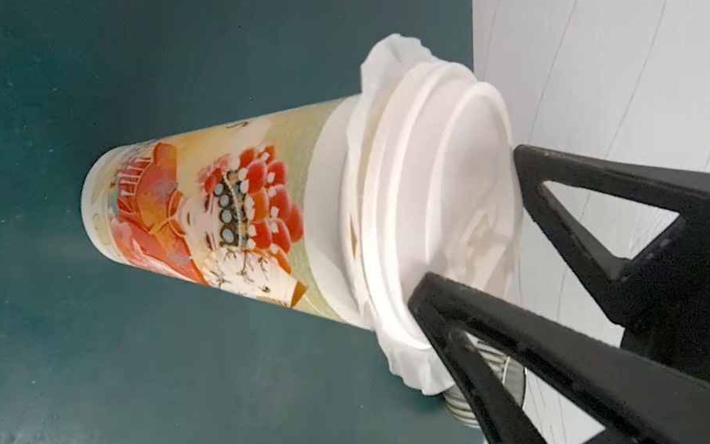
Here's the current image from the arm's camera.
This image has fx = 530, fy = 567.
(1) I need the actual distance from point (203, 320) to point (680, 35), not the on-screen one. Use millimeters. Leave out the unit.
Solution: 593
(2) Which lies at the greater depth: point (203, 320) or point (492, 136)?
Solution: point (203, 320)
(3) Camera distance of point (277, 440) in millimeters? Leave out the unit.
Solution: 377
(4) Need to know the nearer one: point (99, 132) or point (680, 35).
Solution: point (99, 132)
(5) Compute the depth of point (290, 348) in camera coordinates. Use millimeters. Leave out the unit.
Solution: 387
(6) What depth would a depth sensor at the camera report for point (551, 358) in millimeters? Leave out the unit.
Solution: 128
